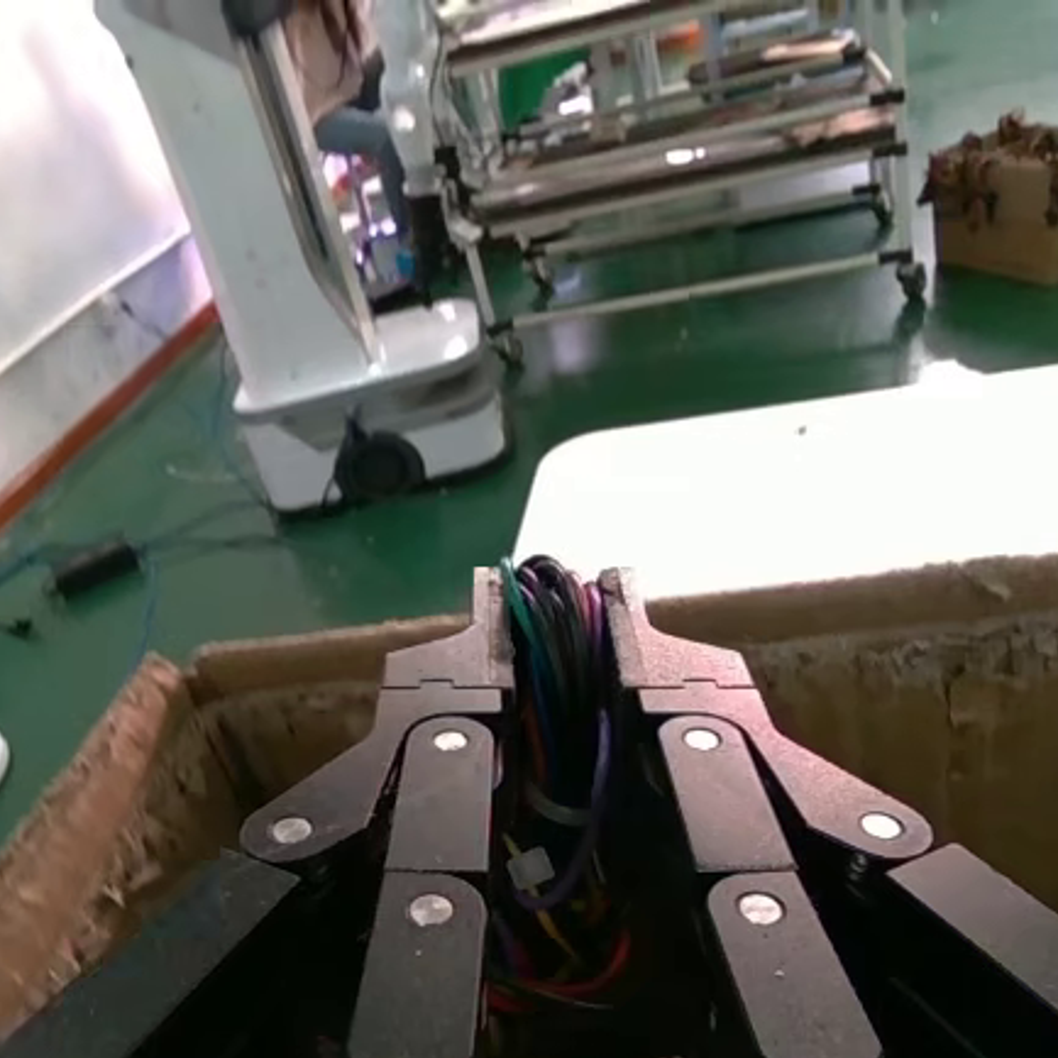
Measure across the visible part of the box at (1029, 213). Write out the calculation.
True span ~ 36.4 cm
Endpoints: (1021, 280), (1041, 128)
Apparent span = sqrt((1041 - 1021)**2 + (280 - 128)**2) = 153 px
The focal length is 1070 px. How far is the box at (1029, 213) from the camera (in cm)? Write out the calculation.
Distance = focal length * true span / apparent span = 1070 * 36.4 / 153 = 254.6 cm
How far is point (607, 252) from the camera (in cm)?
360.3
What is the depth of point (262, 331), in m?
2.359
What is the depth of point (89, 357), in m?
3.661
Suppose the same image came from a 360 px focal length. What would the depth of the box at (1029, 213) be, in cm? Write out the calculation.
Distance = focal length * true span / apparent span = 360 * 36.4 / 153 = 85.6 cm
